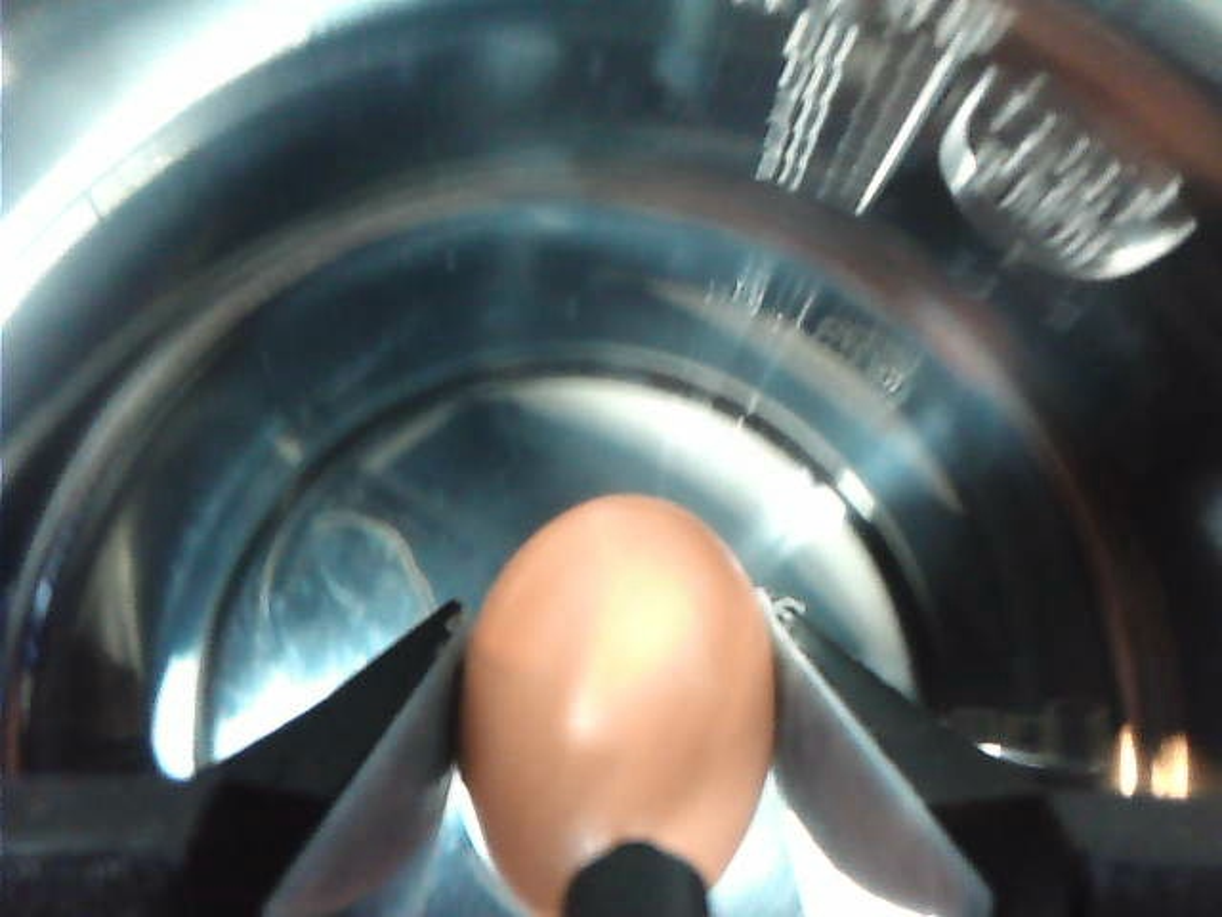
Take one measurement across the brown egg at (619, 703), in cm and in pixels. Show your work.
Physical size ≈ 3.9 cm
Edges: (463, 703), (772, 703)
Size in pixels = 772 − 463 = 309 px
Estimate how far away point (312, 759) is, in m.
0.083
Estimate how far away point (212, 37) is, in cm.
10.0
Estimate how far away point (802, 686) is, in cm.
10.6
